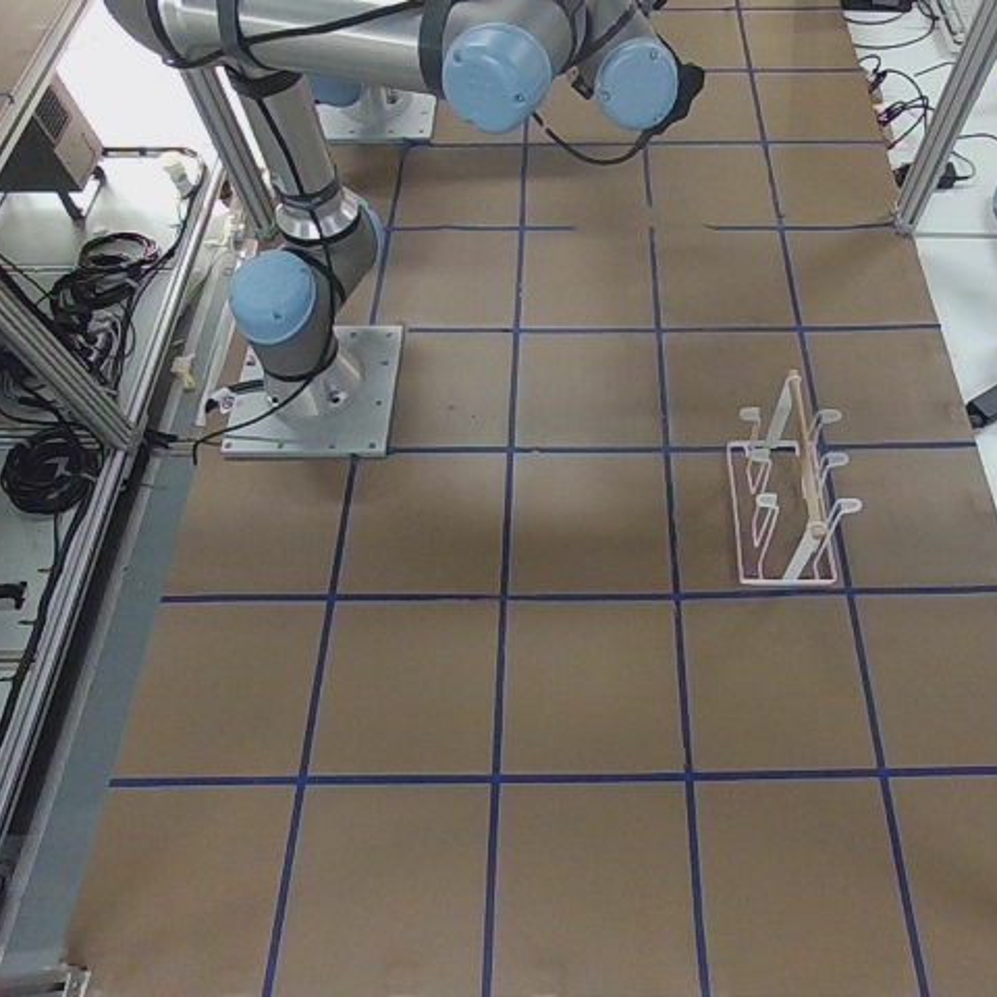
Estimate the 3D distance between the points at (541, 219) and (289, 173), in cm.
55.4
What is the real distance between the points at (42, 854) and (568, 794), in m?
1.407
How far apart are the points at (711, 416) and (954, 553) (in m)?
0.403
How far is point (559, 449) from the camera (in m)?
1.184
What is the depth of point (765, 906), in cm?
87.4
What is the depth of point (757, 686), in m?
1.000
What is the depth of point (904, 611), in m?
1.046
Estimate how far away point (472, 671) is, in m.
1.011
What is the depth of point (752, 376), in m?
1.252
